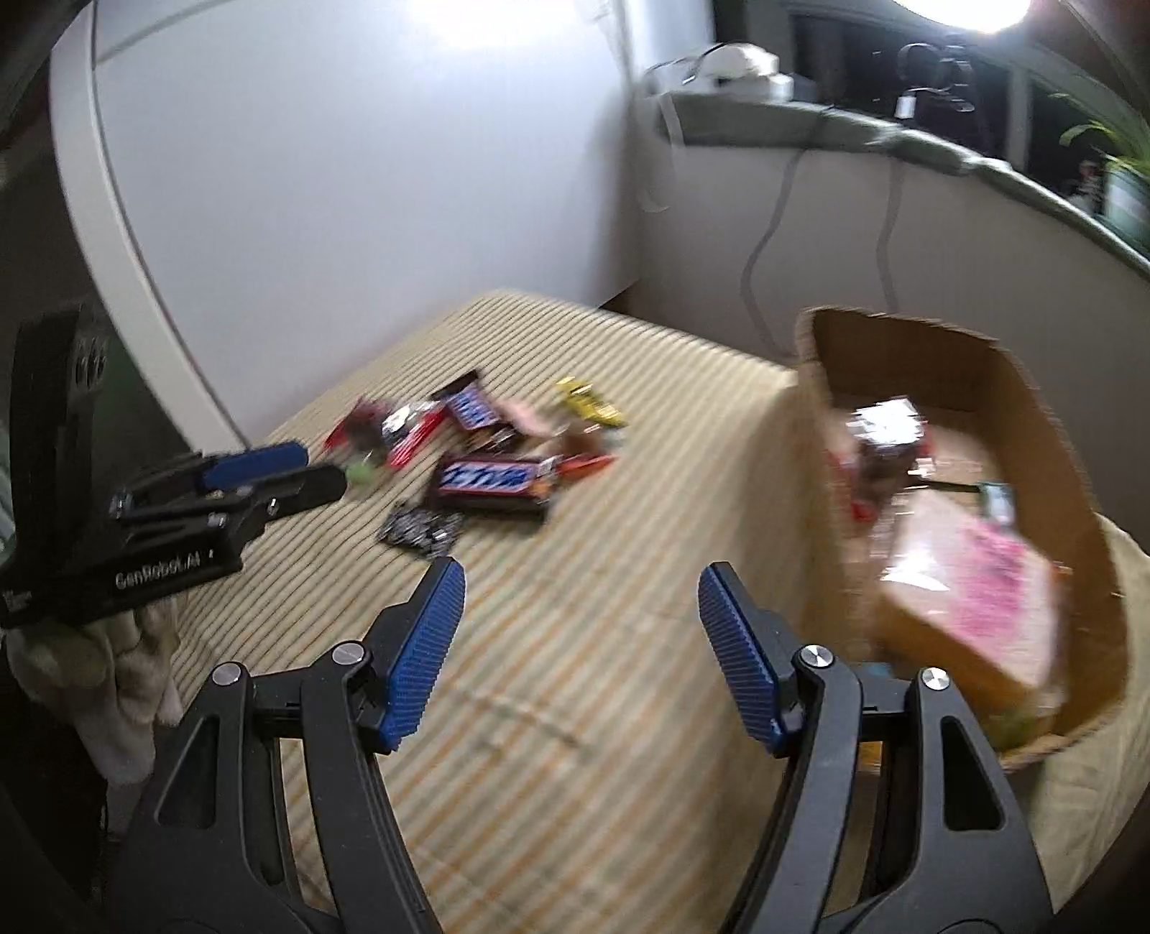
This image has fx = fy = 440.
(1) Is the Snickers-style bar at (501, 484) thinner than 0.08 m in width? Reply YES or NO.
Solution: YES
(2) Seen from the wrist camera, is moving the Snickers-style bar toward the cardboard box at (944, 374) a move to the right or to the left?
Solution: Right
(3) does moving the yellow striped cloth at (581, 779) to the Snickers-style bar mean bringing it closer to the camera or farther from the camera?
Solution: Farther
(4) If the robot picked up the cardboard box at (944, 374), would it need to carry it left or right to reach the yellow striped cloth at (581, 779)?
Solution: Left
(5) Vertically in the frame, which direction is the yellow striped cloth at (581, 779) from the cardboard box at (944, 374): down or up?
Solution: Down
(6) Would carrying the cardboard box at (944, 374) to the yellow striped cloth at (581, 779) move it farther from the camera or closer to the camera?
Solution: Closer
